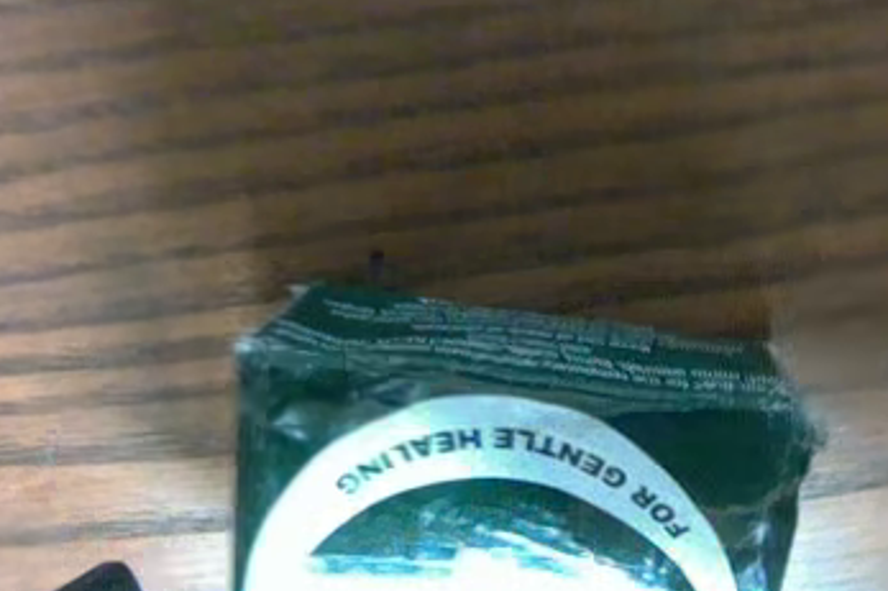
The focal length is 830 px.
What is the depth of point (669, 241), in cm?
10.6
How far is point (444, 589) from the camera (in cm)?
8.9
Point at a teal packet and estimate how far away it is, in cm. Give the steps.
Pixel: (520, 469)
Edge pixels: (235, 528), (791, 539)
Apparent size = sqrt((791 - 235)^2 + (539 - 528)^2) = 556 px
True size ≈ 6.3 cm
Distance = focal length * true size / apparent size = 830 * 6.3 / 556 = 9.4 cm
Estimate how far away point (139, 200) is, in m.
0.106
